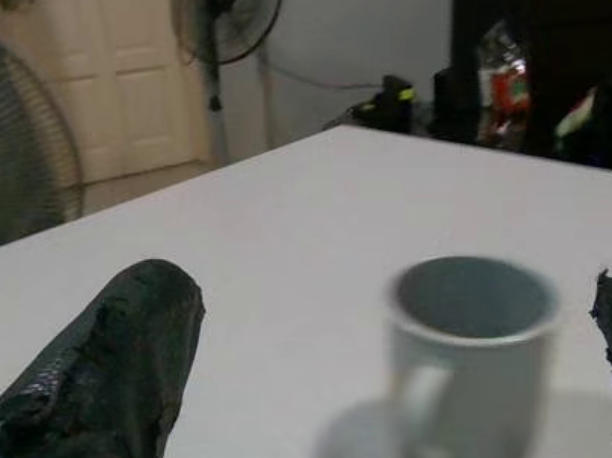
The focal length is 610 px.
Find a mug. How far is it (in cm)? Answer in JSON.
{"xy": [465, 357], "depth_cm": 26.2}
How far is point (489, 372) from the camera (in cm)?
26.6
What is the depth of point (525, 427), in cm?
29.0
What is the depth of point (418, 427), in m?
0.282
